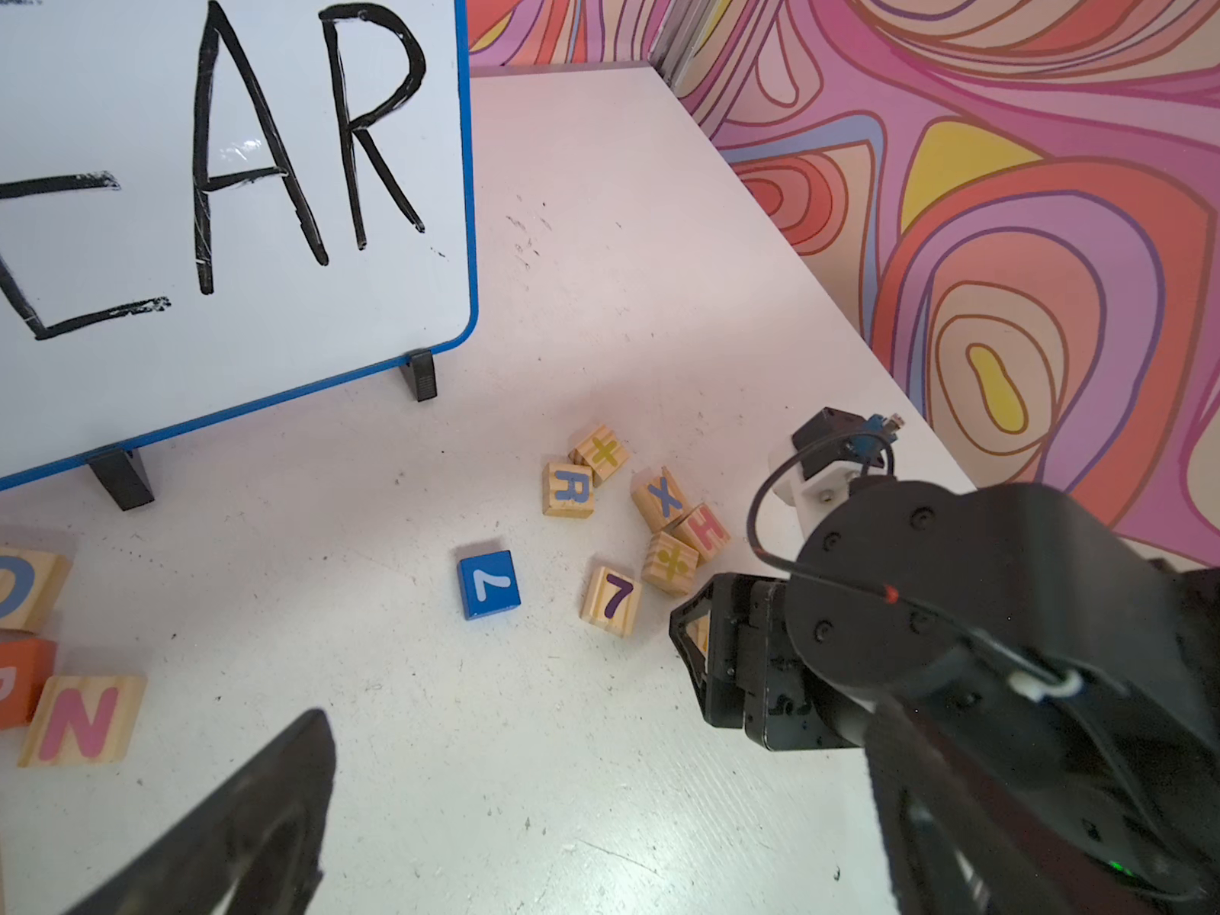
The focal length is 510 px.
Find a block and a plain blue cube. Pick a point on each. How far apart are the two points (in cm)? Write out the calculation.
Block: pixel (87, 713), depth: about 20.5 cm
Plain blue cube: pixel (489, 576), depth: about 28.6 cm
Offset across the image: about 15.0 cm
Depth offset = 28.6 - 20.5 = 8.1 cm
Straight-line distance = sqrt(offset across the image^2 + depth offset^2) = sqrt(15.0^2 + 8.1^2) = 17.0 cm
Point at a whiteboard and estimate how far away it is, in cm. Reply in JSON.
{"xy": [117, 268], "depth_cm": 20.6}
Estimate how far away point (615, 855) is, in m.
0.268
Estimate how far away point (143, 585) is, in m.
0.239
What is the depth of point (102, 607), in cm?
23.1
